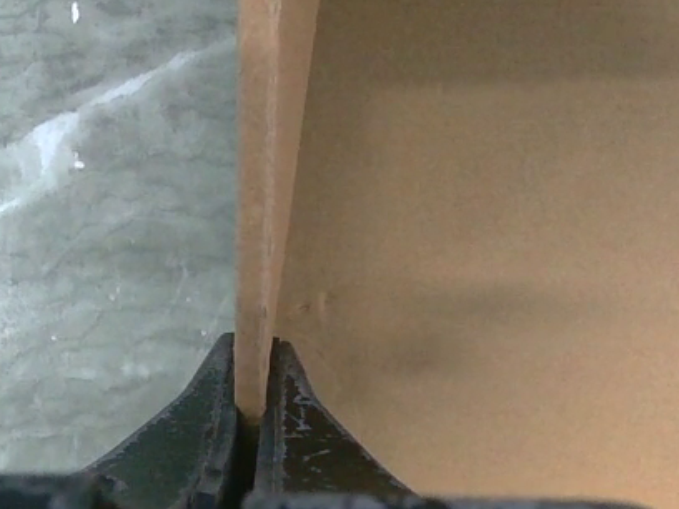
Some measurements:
<question>Which is at a greater distance from the camera, the spot at pixel (308, 163) or the spot at pixel (626, 286)? Use a full sentence.</question>
<answer>Ranking the spot at pixel (308, 163) and the spot at pixel (626, 286) by depth, the farther comes out as the spot at pixel (626, 286).</answer>
<question>Next, the distance between the spot at pixel (490, 320) and the spot at pixel (626, 286). Use a full sentence.</question>
<answer>In the real scene, the spot at pixel (490, 320) and the spot at pixel (626, 286) are separated by 3.6 centimeters, point to point.</answer>
<question>From the camera, how far is the spot at pixel (536, 162)? Use a full sentence.</question>
<answer>From where the picture was taken, the spot at pixel (536, 162) is about 16.8 centimeters away.</answer>
<question>Could you estimate how far the spot at pixel (598, 351) is from the camera? Use a full sentence.</question>
<answer>The distance between the lens and the spot at pixel (598, 351) is 18.8 centimeters.</answer>
